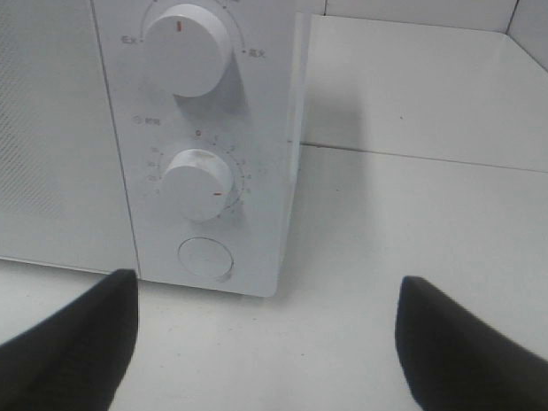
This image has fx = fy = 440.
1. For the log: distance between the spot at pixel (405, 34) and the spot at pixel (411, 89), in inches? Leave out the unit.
12.2
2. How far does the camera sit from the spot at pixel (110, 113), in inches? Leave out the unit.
9.2
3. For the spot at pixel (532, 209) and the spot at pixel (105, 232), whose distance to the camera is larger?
spot at pixel (532, 209)
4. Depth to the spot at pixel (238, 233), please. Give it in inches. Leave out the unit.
10.6
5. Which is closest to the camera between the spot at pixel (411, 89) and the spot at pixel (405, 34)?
spot at pixel (411, 89)
